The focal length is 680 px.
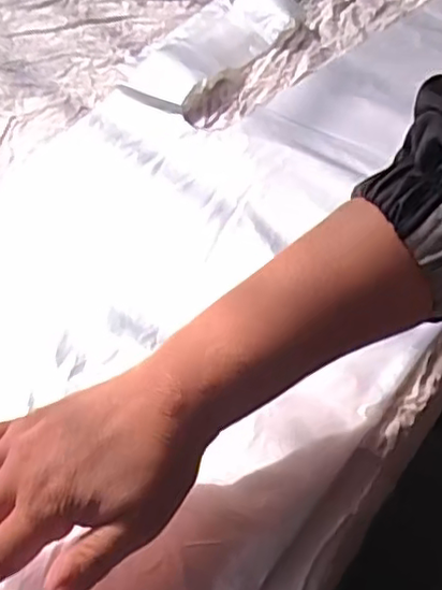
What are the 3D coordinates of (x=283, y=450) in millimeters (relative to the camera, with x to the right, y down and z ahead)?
(34, 84, 361)

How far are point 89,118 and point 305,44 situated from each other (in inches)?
8.01

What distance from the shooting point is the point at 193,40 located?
60.2 centimetres

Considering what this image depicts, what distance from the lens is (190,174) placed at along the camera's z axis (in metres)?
0.493

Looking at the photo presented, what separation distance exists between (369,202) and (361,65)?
1.024ft

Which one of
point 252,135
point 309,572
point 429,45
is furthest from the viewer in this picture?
point 429,45

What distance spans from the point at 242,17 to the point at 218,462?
0.423 m

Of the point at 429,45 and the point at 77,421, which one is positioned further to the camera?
the point at 429,45

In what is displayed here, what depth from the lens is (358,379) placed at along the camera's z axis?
0.391 metres

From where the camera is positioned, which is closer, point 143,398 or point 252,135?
point 143,398

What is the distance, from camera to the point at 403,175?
12.15 inches

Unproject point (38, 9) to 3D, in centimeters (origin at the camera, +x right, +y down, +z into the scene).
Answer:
(-17.1, -26.3, 66.3)

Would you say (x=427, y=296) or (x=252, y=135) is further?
(x=252, y=135)

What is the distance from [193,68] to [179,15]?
0.107m

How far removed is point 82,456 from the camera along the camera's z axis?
0.926 ft

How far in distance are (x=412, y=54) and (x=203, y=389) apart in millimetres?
419

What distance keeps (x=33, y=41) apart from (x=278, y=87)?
22.5 centimetres

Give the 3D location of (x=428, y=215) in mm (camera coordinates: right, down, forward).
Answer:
(88, -33, 298)

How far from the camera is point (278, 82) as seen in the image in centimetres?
58.2

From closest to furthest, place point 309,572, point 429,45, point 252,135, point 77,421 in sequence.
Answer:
1. point 77,421
2. point 309,572
3. point 252,135
4. point 429,45

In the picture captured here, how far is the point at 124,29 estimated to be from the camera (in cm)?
63.5

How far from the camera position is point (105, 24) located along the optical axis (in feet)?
2.106

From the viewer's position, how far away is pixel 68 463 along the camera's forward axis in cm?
28.1
